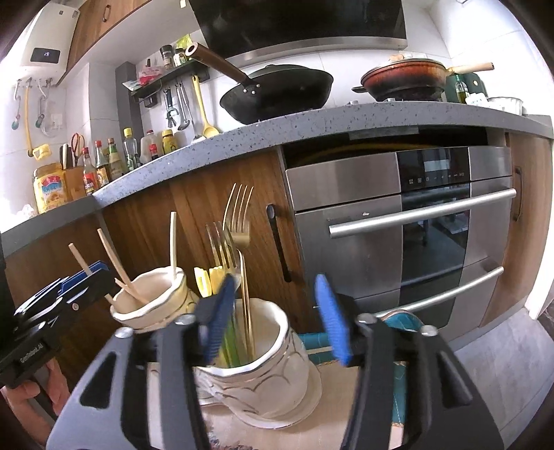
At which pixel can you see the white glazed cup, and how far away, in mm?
[264, 377], 116 mm

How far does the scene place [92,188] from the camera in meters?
0.592

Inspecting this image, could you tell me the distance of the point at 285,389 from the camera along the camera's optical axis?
0.401 ft

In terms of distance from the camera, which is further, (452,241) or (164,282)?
(452,241)

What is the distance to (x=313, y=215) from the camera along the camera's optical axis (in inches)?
14.27

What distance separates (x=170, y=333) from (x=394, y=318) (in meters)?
0.291

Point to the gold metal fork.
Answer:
(239, 242)

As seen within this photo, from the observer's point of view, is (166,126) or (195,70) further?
(166,126)

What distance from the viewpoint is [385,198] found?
1.105ft

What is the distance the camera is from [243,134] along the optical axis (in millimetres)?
303

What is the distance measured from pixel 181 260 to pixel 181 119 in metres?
0.709

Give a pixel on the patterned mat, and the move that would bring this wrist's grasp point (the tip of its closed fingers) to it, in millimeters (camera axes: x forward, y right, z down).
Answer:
(346,380), offset (45, 76, 127)

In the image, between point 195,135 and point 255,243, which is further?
point 195,135

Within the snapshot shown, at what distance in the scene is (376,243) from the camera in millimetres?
366

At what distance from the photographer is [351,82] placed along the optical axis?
28.57 inches

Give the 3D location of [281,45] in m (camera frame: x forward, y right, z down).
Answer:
(0.649, 0.029, -0.757)

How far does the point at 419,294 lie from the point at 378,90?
60.0cm

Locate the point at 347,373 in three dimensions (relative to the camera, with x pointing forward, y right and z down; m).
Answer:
(0.182, 0.079, 0.159)

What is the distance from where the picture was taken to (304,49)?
66.9 cm

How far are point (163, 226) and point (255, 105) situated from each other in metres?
0.378
